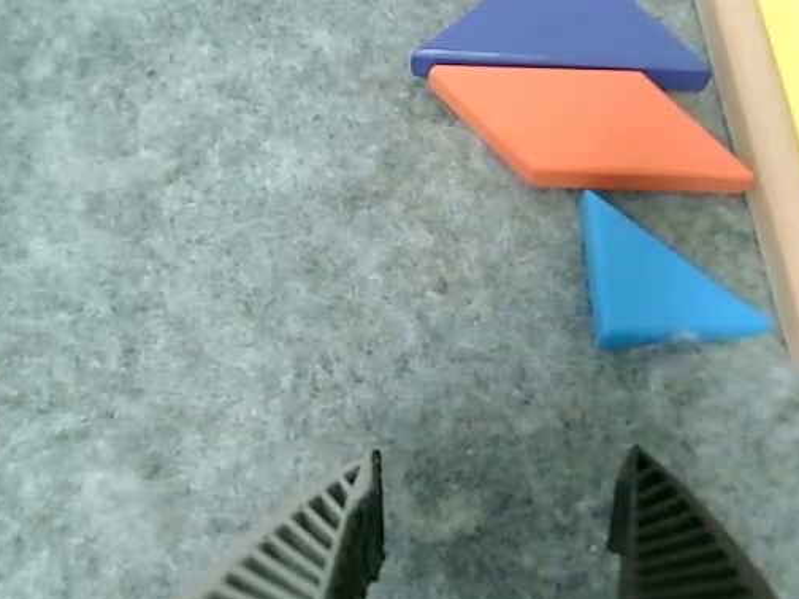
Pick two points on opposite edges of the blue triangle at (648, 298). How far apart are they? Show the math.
True span ≈ 2.3 cm
Endpoints: (613, 347), (679, 256)
Span in the image = √((679 - 613)² + (347 - 256)²) = 112 px
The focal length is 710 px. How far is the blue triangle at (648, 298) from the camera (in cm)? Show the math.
Depth = focal length × true span / span in the image = 710 × 2.3 / 112 = 14.6 cm
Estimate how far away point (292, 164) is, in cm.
16.5
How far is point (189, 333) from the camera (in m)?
0.157
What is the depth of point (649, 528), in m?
0.108
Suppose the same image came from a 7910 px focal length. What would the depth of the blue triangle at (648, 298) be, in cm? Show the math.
Depth = focal length × true span / span in the image = 7910 × 2.3 / 112 = 162.4 cm
